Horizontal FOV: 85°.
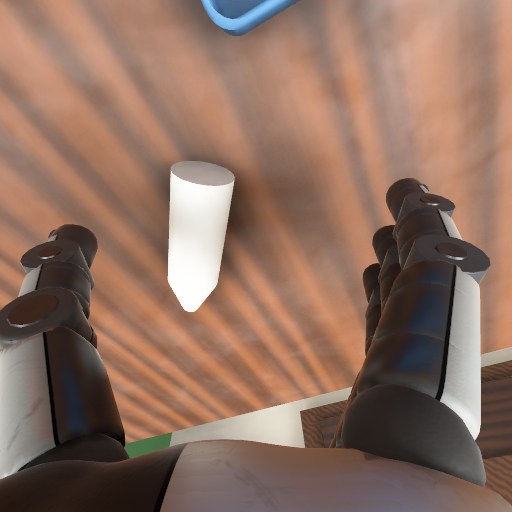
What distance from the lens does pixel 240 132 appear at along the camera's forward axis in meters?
0.163

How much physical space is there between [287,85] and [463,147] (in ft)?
0.378

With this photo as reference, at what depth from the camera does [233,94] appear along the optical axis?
0.498ft

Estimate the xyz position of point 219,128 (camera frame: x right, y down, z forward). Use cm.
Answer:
(-2.1, -7.4, 16.2)

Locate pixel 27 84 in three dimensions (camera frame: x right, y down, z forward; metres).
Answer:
(-0.121, -0.090, 0.147)

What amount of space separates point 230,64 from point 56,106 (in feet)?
0.323

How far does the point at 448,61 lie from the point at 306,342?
0.237m

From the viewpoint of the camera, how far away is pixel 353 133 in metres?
0.165

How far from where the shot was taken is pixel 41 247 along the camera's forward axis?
0.363 feet

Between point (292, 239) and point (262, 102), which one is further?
point (292, 239)

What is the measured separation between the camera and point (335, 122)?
0.161m

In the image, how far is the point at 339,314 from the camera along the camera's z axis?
10.13 inches

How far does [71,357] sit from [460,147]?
220 mm

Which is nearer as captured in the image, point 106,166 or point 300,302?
point 106,166

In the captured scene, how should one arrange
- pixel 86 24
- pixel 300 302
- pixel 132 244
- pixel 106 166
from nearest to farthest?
pixel 86 24
pixel 106 166
pixel 132 244
pixel 300 302

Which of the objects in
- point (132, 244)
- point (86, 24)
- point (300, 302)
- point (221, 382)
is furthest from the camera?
point (221, 382)

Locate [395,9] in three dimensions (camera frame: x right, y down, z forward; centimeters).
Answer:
(6.6, -11.7, 13.3)

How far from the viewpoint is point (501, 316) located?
0.866ft

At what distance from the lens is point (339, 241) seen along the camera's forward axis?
21.0 cm

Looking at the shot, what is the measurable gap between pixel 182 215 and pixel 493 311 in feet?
0.956

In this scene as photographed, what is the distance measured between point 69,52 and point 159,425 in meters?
0.413

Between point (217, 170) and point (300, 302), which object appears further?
point (300, 302)

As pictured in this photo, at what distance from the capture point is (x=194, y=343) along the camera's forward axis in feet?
0.911
